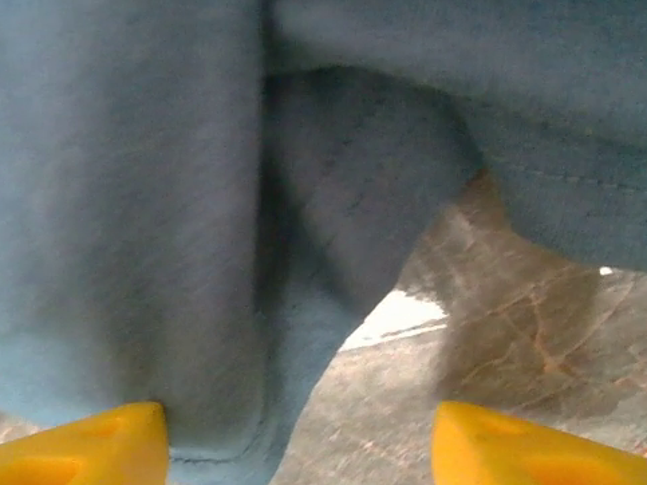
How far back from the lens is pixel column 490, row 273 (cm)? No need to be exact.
Around 9 cm.
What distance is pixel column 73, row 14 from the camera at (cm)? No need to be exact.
Around 7 cm.
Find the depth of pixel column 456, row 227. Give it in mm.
Around 86 mm.
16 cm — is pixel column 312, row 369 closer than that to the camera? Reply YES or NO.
YES.
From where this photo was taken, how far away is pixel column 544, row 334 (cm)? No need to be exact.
Around 9 cm.
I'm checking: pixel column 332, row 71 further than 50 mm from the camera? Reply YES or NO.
YES.
